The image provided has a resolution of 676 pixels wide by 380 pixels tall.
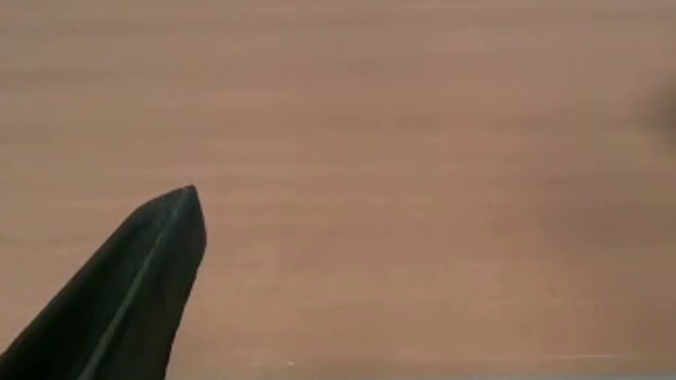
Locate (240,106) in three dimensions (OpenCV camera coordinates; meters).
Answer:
(-0.085, -0.076, 0.628)

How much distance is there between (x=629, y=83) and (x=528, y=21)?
0.162 meters

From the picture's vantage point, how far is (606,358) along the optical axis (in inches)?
14.56

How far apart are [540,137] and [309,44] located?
286 mm

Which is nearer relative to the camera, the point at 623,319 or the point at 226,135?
the point at 623,319

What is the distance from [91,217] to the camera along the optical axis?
514 mm

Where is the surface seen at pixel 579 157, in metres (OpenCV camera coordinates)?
(0.199, -0.027, 0.527)

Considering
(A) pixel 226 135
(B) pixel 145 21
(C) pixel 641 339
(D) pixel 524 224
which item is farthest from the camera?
(B) pixel 145 21

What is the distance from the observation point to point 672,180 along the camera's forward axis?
0.496 metres

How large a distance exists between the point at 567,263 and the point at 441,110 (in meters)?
0.214

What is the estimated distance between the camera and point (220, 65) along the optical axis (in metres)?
0.699

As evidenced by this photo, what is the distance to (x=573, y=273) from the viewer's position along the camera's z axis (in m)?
0.425

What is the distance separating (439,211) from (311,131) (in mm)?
154

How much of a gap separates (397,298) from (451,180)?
0.133 m

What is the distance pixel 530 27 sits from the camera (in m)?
0.730

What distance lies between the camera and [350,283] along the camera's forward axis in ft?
1.429

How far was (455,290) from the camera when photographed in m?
0.422

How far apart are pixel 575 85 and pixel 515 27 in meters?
0.139

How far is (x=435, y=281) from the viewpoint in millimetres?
431

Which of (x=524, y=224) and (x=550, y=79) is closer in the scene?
(x=524, y=224)

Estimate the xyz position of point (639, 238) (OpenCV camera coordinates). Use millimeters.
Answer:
(213, 33, 446)

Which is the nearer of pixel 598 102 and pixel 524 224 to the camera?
pixel 524 224

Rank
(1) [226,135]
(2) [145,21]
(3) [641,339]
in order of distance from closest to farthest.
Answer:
(3) [641,339] < (1) [226,135] < (2) [145,21]
